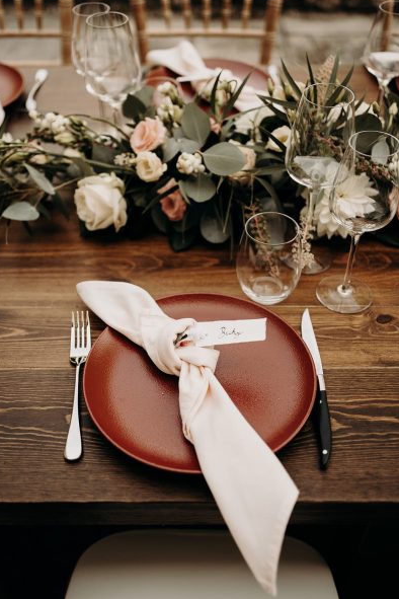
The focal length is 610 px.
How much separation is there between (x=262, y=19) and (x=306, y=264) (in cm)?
356

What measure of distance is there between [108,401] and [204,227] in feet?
1.34

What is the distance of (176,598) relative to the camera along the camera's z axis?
89 cm

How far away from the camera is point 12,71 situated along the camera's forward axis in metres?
1.52

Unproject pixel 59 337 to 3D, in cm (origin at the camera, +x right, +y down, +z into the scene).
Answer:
(-21, 6, 93)

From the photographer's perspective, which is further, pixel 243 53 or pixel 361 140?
pixel 243 53

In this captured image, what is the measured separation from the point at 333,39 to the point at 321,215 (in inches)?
128

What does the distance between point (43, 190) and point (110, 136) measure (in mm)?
158

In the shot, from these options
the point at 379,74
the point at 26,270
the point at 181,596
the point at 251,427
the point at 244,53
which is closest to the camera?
the point at 251,427

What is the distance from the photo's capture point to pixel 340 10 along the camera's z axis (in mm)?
4079

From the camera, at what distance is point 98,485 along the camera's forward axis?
733 mm

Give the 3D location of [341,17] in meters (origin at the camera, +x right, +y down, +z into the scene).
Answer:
(0.94, -1.86, 4.04)

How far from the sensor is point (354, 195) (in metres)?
0.89

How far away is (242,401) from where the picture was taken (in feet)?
2.61

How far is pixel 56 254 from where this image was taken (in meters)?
1.09

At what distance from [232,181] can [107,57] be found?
40 centimetres

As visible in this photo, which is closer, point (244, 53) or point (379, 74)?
point (379, 74)

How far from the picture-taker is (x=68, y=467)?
29.7 inches

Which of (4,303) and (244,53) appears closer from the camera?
(4,303)

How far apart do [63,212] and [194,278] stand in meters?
0.29

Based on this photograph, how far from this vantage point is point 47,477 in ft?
2.44

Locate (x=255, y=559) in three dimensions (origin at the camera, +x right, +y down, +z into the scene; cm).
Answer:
(6, 27, 64)

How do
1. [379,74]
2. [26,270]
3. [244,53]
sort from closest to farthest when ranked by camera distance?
[26,270]
[379,74]
[244,53]
